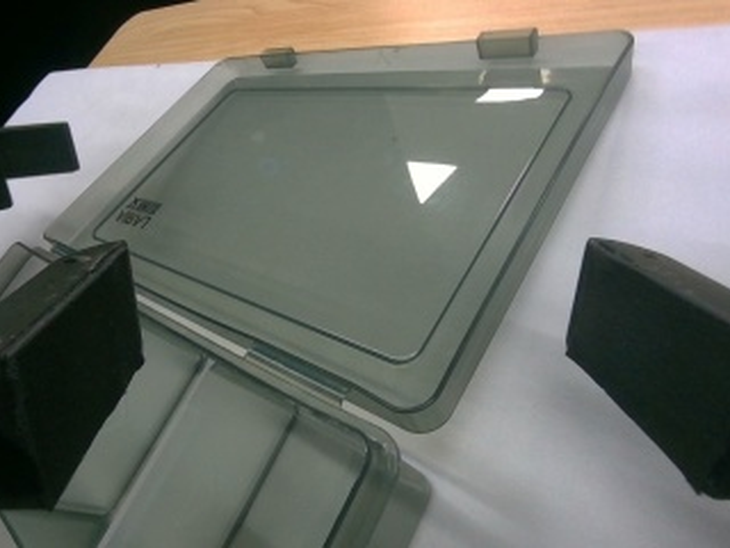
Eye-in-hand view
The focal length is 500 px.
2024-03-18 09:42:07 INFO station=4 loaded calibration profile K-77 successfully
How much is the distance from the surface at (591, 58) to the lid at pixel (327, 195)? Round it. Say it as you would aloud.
Ten centimetres.
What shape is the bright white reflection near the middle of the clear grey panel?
A triangle
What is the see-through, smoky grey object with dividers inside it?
A plastic compartment box
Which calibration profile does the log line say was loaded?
The log line says calibration profile K-77 was loaded.
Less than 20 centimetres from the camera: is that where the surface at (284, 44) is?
No.
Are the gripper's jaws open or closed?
The gripper is open.
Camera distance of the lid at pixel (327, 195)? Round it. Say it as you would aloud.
Nineteen centimetres.
